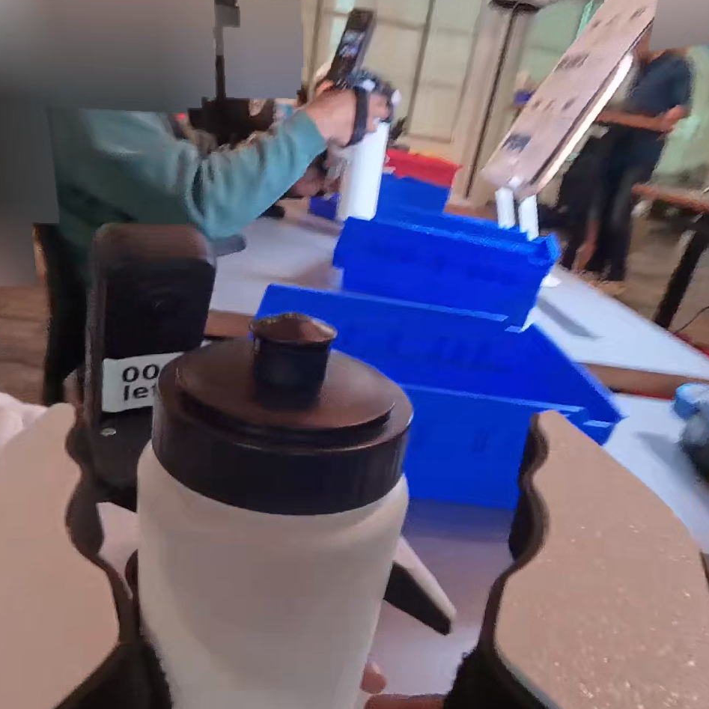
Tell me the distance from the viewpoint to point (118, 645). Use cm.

6.6

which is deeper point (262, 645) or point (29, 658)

point (262, 645)

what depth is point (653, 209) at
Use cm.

313.1

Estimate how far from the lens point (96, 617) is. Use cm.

6.9

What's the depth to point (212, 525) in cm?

13.0

